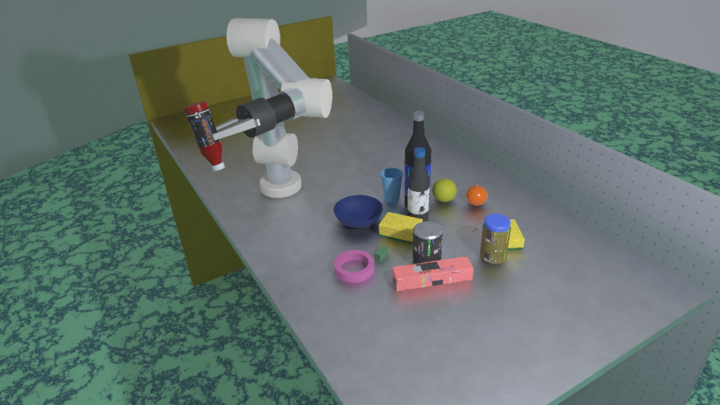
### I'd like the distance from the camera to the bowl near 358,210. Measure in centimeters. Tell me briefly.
That's 161 centimetres.

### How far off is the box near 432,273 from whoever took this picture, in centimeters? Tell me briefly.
Its depth is about 131 centimetres.

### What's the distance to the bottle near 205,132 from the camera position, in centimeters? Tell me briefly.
It's about 123 centimetres away.

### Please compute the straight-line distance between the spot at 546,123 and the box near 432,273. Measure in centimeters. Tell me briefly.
~69 centimetres

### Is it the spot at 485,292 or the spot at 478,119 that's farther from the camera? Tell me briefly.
It's the spot at 478,119.

